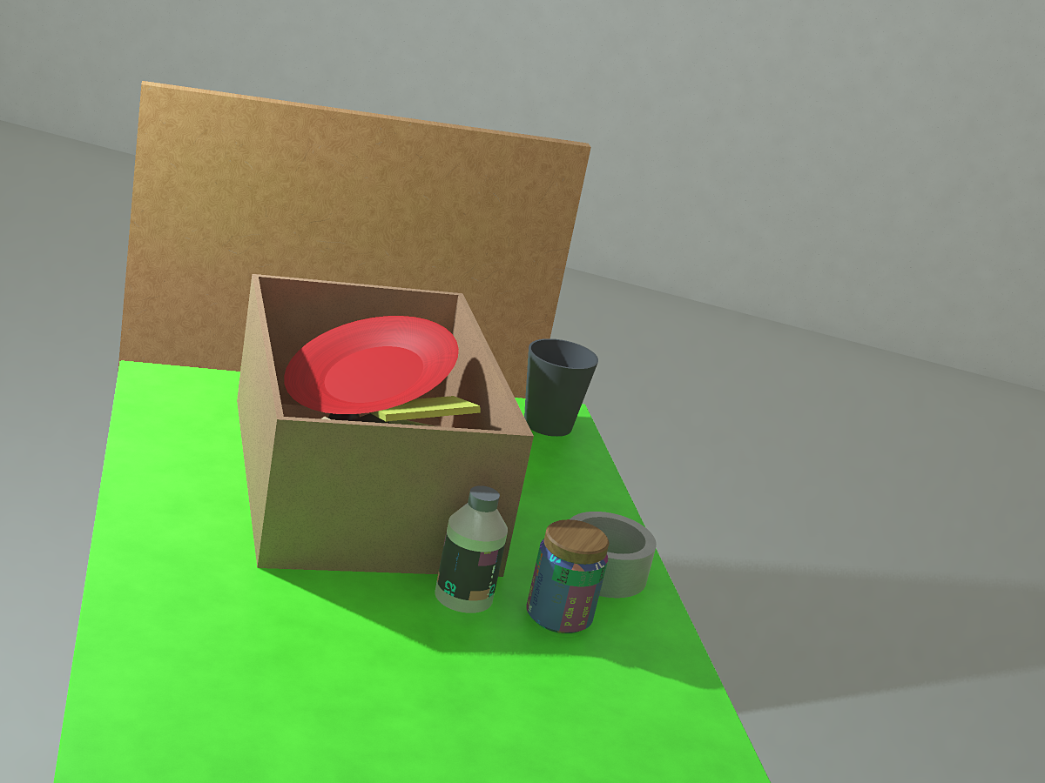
From the viewpoint of this photo, the cup at pixel <556, 384> is one hundred eighty-three centimetres away.
Checking the plate at pixel <371, 364> against the jar at pixel <568, 576>, the one with less depth is the jar.
Out of the surface at <411, 39> and the bottle at pixel <472, 553>, closest to the camera is the bottle at pixel <472, 553>.
